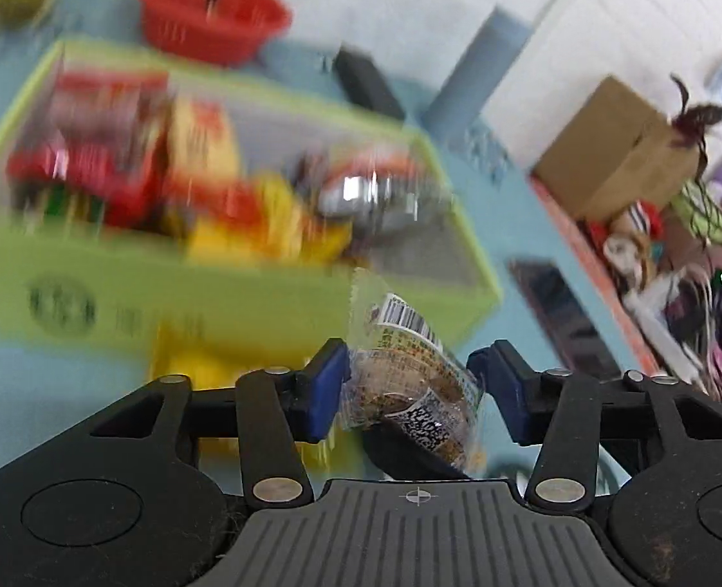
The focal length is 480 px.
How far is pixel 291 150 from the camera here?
34.2cm

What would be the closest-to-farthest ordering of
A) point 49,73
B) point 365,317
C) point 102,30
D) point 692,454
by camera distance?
point 692,454 → point 365,317 → point 49,73 → point 102,30

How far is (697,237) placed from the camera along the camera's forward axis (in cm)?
83.4

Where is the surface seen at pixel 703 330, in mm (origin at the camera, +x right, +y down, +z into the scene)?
(578, 81, 670)

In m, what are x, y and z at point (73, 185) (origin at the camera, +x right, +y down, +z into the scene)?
(-0.150, -0.050, 0.211)

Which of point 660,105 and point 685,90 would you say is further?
point 660,105

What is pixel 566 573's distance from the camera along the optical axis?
0.150 feet

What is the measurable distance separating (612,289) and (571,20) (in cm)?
46.4

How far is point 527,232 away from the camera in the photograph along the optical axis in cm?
54.1

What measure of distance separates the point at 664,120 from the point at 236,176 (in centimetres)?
76.6

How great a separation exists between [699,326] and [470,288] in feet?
2.041

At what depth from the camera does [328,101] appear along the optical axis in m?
0.522

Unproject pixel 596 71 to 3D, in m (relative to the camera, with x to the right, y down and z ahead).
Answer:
(0.428, -0.405, 0.736)

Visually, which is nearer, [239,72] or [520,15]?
[239,72]

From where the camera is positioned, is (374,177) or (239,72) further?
(239,72)

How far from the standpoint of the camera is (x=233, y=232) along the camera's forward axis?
0.223 metres

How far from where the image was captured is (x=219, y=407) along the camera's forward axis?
9.6cm

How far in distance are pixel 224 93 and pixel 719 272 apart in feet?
2.868

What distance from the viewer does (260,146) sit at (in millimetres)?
333

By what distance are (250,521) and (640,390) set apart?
83mm

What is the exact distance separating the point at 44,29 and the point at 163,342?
405mm

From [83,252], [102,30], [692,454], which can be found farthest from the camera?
[102,30]

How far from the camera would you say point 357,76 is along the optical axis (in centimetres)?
53.5
